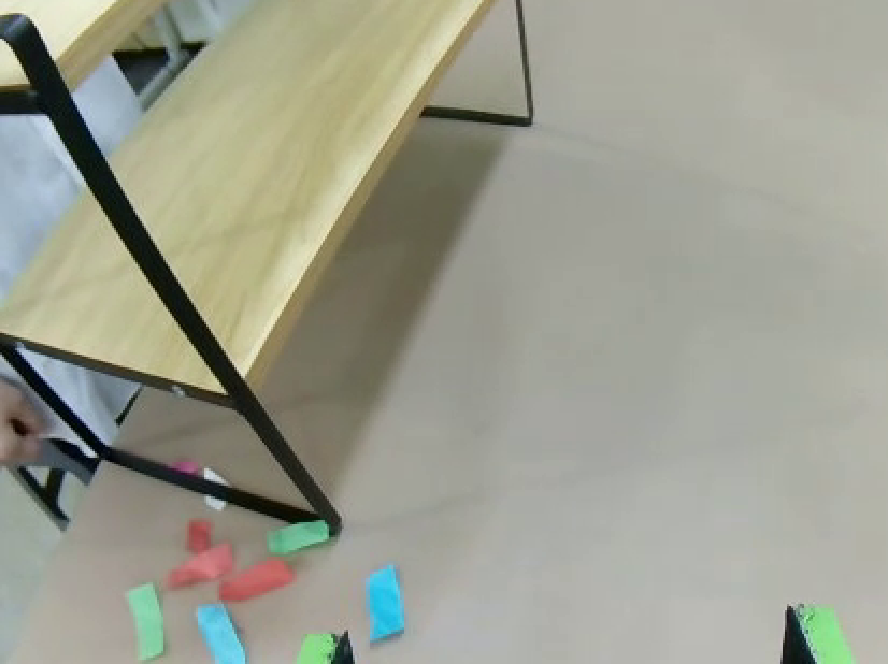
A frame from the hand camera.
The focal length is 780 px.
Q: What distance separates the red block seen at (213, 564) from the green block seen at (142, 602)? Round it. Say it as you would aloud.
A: Six centimetres
